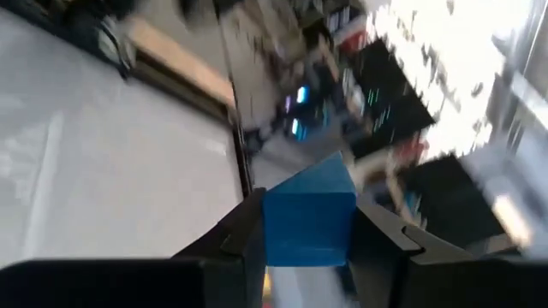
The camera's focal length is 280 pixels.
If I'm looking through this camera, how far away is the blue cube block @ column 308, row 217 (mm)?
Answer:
87
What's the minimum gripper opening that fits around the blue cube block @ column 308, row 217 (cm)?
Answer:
2.8
